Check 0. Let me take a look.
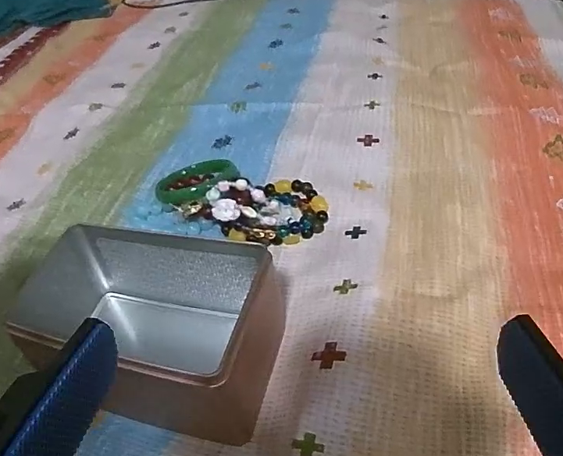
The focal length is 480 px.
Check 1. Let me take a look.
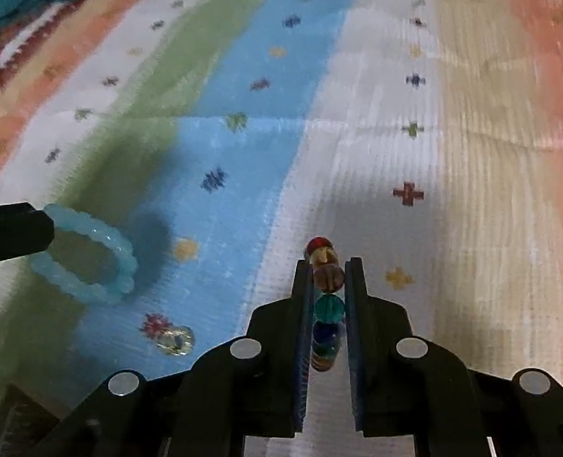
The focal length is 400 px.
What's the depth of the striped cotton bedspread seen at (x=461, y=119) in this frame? 27.5 centimetres
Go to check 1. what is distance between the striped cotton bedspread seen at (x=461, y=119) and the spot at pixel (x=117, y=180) 28.6 centimetres
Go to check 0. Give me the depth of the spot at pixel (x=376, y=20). 65.7 centimetres
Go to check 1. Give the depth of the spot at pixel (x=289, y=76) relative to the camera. 34.7 centimetres
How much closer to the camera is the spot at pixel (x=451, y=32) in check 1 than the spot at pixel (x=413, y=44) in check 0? 23.3 centimetres
